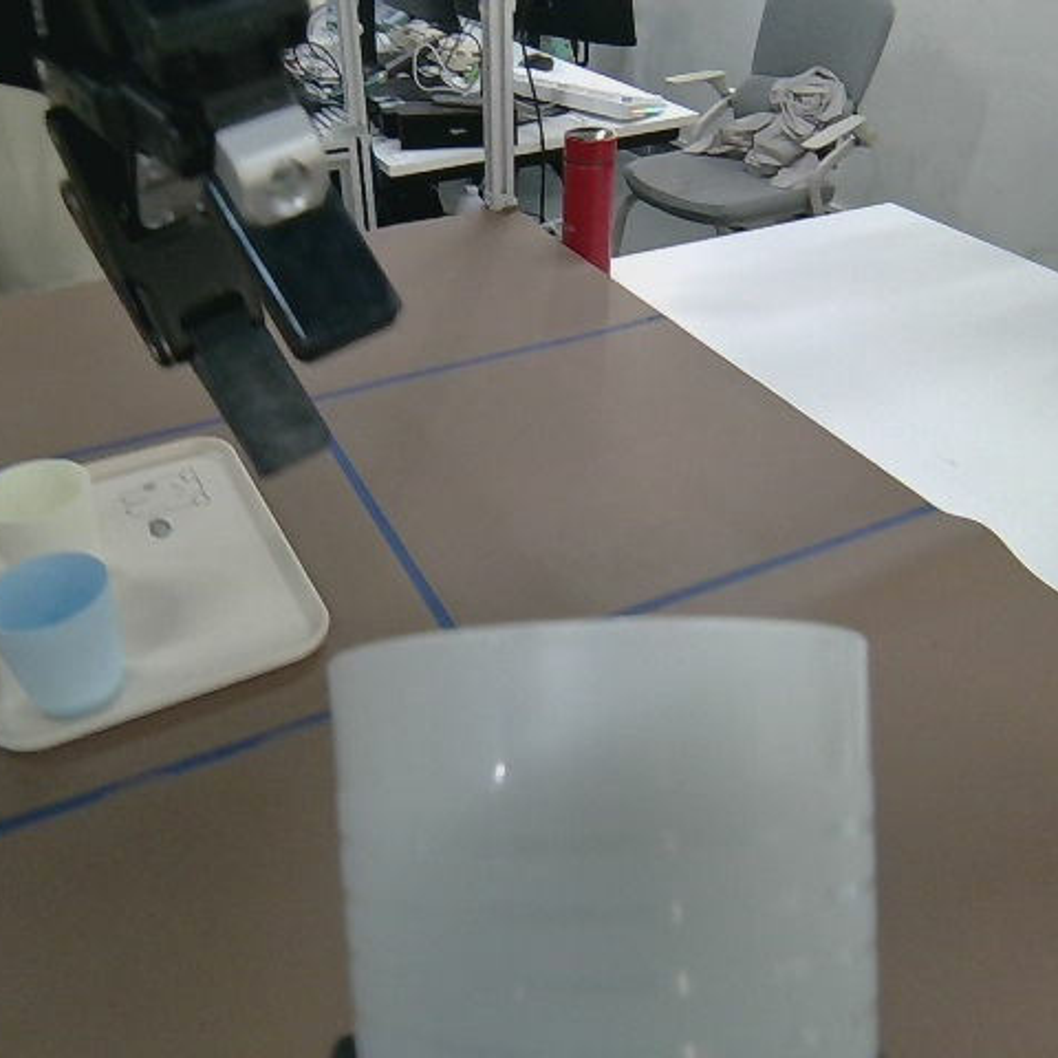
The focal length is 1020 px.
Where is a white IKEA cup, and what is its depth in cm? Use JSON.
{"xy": [609, 854], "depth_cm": 10.3}
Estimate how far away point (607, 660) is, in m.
0.107
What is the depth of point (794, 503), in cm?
81.6
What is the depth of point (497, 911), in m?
0.109
